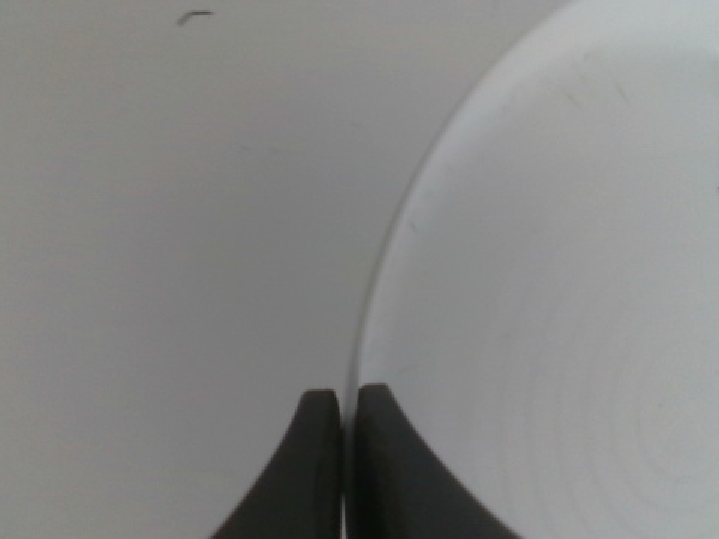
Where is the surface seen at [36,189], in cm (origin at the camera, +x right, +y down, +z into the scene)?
(-13.8, -3.4, 28.5)

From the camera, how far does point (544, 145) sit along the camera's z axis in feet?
0.475

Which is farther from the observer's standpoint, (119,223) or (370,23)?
(370,23)

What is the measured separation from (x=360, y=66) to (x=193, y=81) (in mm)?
79

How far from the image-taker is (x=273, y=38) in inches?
12.58

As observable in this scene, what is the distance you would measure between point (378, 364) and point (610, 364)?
0.052 metres

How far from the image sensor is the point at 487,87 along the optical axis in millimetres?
142

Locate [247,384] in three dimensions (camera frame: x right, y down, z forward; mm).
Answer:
(-49, 50, 293)

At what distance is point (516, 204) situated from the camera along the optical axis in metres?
0.143

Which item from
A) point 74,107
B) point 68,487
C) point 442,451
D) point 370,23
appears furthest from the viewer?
point 370,23

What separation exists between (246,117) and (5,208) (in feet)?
0.364

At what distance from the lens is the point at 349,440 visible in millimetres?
111

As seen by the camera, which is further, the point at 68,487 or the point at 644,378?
the point at 68,487

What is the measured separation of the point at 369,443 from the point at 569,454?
69 millimetres

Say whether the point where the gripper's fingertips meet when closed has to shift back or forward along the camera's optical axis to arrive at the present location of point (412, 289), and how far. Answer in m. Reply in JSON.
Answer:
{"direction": "forward", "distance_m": 0.019}

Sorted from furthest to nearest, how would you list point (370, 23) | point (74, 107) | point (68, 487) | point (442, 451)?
1. point (370, 23)
2. point (74, 107)
3. point (68, 487)
4. point (442, 451)

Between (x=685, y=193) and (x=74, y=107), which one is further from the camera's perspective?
(x=74, y=107)

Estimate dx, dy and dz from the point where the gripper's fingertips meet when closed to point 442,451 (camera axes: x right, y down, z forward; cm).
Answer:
(1.8, 0.6, 1.9)

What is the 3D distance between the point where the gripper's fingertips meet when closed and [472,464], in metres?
0.034

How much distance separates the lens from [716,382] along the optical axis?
0.156 metres

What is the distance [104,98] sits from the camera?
295 mm

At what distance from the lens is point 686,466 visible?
155mm

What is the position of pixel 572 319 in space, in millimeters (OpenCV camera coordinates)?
(45, 11, 147)

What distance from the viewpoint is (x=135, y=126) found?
29.7 centimetres

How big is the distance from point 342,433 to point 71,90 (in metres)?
0.247

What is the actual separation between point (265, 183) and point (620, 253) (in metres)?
0.190

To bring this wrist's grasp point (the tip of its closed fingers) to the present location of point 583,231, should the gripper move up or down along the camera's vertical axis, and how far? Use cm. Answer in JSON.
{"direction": "up", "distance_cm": 3.9}
